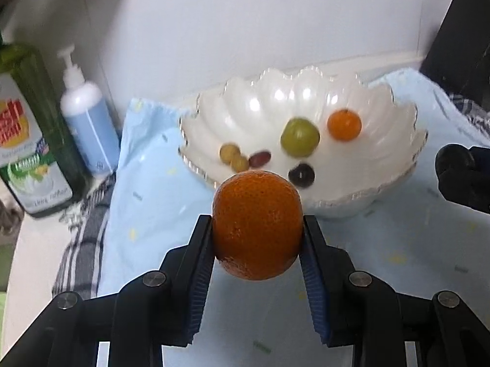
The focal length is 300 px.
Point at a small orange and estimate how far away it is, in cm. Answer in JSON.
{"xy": [258, 212], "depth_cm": 10.5}
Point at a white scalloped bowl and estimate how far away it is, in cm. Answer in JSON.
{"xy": [247, 113], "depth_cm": 43.4}
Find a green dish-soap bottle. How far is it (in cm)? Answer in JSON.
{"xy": [9, 96], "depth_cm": 23.8}
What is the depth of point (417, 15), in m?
0.509
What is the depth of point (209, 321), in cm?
21.6
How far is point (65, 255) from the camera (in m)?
0.267
